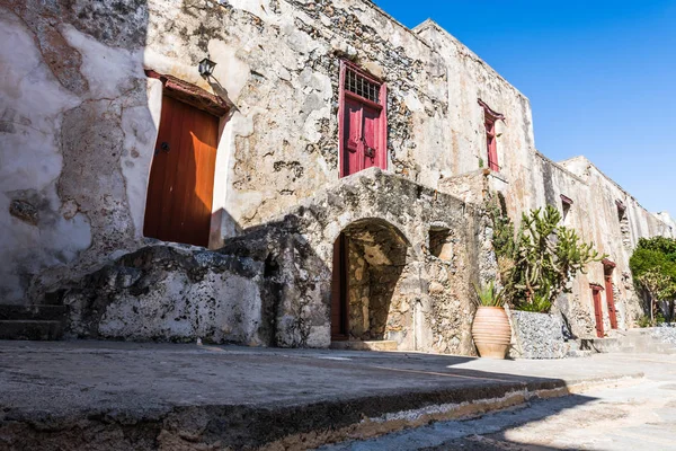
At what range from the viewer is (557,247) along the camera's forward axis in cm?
829

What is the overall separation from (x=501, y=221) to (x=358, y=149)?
2813mm

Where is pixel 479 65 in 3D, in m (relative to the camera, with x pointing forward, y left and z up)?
(10.88, -3.48, 3.92)

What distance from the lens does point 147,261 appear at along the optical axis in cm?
388

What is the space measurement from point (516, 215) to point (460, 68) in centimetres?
382

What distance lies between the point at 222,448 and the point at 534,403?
1632 millimetres

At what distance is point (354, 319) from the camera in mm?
6660

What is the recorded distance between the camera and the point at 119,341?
3.52 meters

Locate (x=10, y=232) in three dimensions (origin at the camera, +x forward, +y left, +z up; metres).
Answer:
(4.32, 3.20, -0.07)

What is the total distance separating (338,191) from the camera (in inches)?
205

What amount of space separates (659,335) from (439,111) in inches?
384

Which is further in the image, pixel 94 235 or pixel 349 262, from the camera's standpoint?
pixel 349 262

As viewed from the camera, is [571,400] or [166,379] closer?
[166,379]

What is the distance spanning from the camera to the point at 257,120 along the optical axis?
6.27 meters

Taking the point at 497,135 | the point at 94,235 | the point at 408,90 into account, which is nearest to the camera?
the point at 94,235

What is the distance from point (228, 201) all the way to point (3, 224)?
2.37 meters

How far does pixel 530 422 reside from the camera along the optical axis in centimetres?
159

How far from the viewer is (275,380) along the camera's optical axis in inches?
61.4

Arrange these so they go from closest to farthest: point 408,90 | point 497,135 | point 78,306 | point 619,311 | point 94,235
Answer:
point 78,306 → point 94,235 → point 408,90 → point 497,135 → point 619,311

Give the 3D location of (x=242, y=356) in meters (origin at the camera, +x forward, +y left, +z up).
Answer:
(2.59, 0.56, -0.77)

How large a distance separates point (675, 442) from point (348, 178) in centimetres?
442

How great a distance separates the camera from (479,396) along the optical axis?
1732 millimetres

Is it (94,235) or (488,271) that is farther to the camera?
(488,271)
